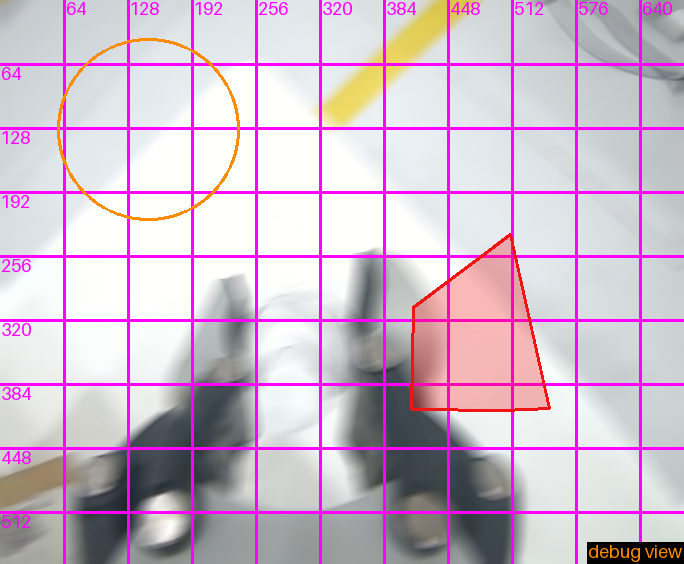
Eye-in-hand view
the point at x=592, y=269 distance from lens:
84 centimeters
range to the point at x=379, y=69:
98 centimeters
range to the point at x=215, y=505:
6 centimeters
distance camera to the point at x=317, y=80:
103 centimeters
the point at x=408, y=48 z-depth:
98 centimeters
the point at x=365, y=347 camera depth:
9 centimeters
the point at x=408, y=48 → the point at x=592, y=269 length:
77 centimeters
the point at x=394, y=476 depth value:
7 centimeters
